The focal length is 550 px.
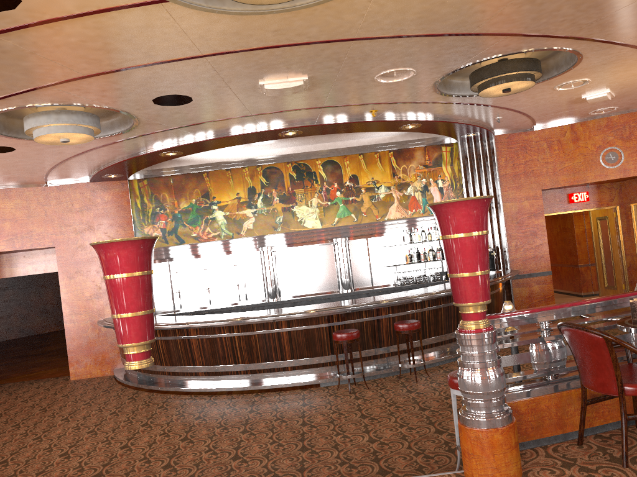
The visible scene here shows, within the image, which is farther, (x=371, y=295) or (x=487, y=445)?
(x=371, y=295)

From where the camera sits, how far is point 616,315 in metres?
3.80

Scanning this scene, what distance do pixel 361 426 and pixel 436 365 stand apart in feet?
8.28

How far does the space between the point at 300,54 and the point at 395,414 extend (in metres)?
3.75

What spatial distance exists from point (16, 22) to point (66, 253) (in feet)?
22.9

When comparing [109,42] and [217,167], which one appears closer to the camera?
[109,42]

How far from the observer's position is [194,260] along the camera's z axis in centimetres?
1058

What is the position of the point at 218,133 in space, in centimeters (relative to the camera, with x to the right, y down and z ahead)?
(-140, -157, 770)

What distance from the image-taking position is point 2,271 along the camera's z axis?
34.3 feet

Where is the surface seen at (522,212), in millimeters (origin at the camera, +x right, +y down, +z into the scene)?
(3791, -621, 10233)

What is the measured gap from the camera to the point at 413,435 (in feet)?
16.9

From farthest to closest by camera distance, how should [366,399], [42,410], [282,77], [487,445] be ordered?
[42,410]
[366,399]
[282,77]
[487,445]

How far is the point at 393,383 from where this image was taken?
711 cm

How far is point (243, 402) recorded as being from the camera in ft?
23.1

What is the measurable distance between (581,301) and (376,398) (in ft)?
10.9

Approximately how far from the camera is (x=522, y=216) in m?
10.2

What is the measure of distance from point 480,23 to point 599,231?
26.7 ft

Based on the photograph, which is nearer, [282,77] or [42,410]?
[282,77]

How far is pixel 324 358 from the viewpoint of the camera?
7.52 m

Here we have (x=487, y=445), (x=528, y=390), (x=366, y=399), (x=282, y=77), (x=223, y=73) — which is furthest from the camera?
(x=366, y=399)

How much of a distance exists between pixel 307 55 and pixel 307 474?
12.0ft

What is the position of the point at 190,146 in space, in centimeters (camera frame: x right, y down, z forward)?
(-186, -145, 804)

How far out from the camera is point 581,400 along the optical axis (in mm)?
3496
